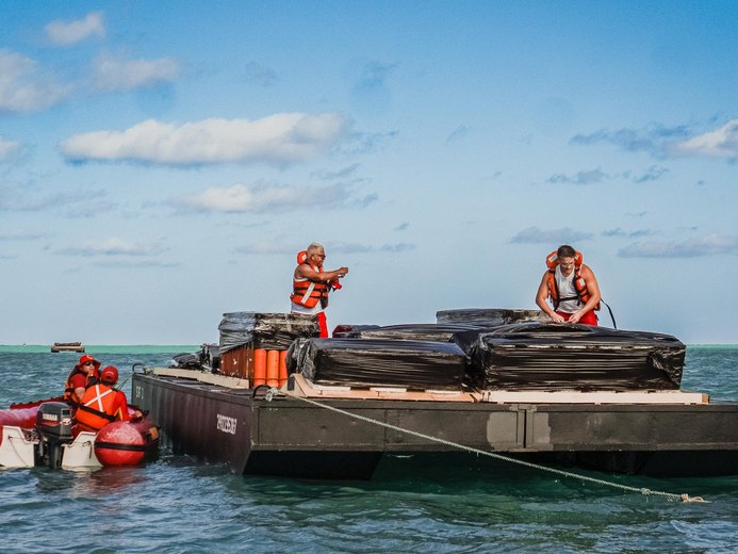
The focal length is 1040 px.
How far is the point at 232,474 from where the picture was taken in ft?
37.3

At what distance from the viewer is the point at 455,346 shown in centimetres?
1137

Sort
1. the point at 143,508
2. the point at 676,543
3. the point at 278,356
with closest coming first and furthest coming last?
the point at 676,543 → the point at 143,508 → the point at 278,356

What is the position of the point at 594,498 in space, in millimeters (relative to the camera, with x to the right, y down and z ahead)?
(2403, 2352, 11043)

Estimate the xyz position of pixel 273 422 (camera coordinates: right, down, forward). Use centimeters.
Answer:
(-94, 143, 1021)

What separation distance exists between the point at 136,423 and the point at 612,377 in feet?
21.3

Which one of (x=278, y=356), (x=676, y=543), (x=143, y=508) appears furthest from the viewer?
(x=278, y=356)

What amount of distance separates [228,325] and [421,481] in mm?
4305

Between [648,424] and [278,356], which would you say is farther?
[278,356]

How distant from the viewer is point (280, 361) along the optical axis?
1325 cm

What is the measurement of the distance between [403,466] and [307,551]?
174 inches

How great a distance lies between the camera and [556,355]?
11.1 metres

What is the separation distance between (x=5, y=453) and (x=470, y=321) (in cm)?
716

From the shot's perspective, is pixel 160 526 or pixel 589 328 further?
pixel 589 328

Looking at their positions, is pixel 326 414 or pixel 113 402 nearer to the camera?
pixel 326 414

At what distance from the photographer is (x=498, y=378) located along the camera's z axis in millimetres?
11037

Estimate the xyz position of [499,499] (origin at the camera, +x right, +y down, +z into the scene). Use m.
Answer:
(1.38, 2.33, 10.91)

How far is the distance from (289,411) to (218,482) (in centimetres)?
191

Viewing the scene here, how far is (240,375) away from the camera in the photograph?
1403cm

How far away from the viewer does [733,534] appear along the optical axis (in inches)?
377

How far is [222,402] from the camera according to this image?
11.7 metres

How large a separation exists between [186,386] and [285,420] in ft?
14.7

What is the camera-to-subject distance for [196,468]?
42.9ft
